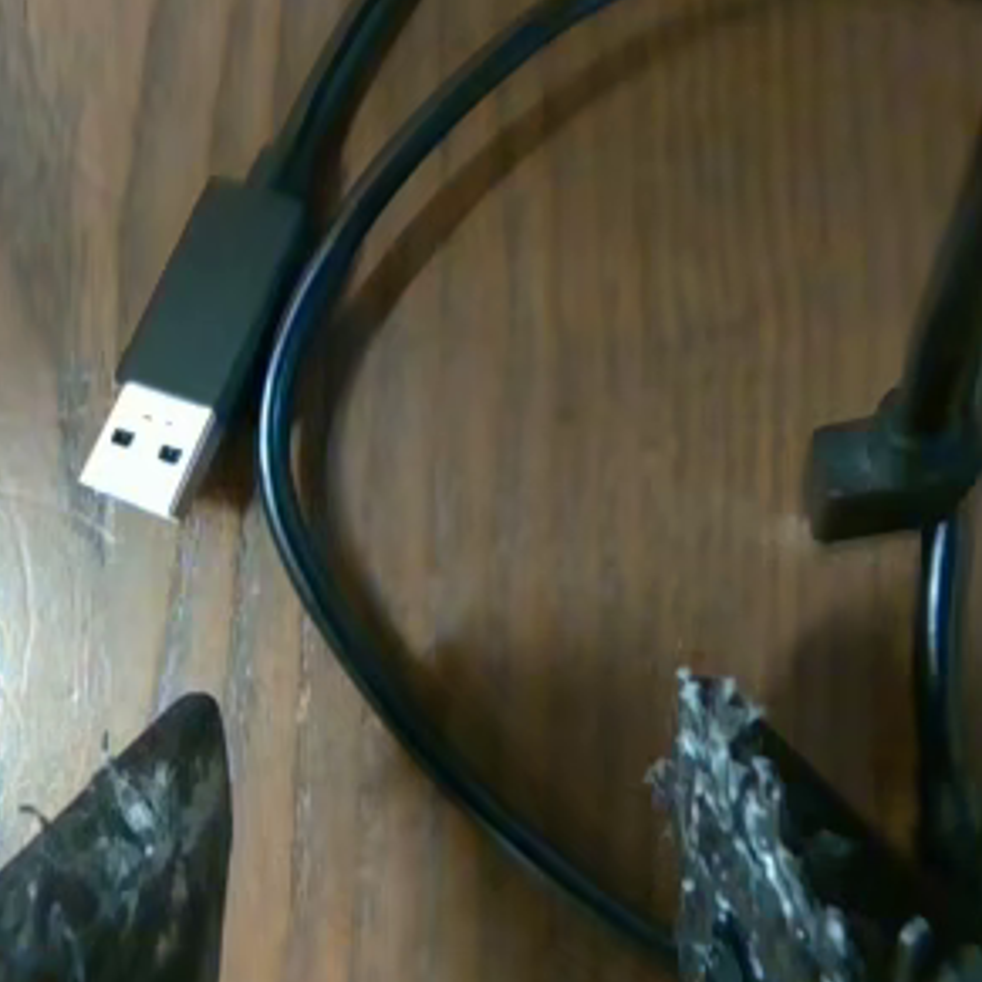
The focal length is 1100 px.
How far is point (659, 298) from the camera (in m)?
0.135
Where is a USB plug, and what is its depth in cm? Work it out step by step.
Location: (200, 339)
Endpoints: (136, 503), (259, 189)
Apparent size = sqrt((259 - 136)^2 + (503 - 189)^2) = 337 px
Real size ≈ 3.9 cm
Depth = focal length * real size / apparent size = 1100 * 3.9 / 337 = 12.7 cm
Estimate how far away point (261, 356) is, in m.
0.130
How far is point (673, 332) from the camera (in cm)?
13.4
